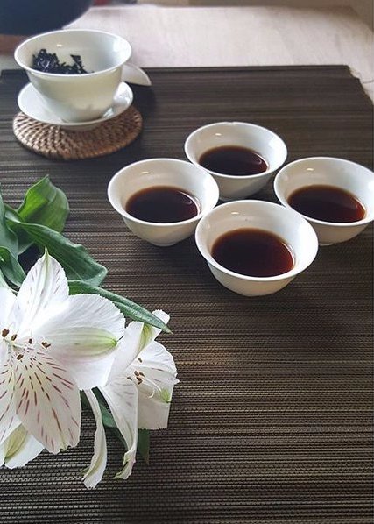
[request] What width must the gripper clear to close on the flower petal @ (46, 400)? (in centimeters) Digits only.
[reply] 2.7
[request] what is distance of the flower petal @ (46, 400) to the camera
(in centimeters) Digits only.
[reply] 37.6
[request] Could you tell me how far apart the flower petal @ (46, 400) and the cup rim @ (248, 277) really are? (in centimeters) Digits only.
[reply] 15.4
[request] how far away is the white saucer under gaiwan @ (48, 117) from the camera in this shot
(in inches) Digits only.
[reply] 24.3
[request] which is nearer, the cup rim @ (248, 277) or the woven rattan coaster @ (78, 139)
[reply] cup rim
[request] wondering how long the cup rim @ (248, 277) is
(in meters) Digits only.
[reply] 0.068
